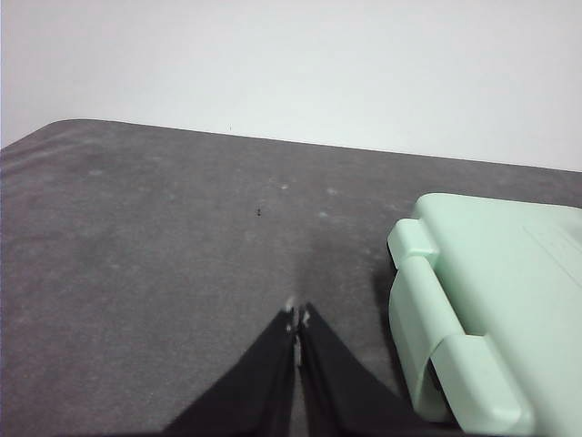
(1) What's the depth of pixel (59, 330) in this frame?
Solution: About 28.4 centimeters
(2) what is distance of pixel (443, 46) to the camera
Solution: About 65.0 centimeters
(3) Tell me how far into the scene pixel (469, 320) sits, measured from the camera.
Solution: About 23.1 centimeters
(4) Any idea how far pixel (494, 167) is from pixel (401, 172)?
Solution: About 19.6 centimeters
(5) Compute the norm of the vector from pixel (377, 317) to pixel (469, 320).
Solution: About 11.3 centimeters
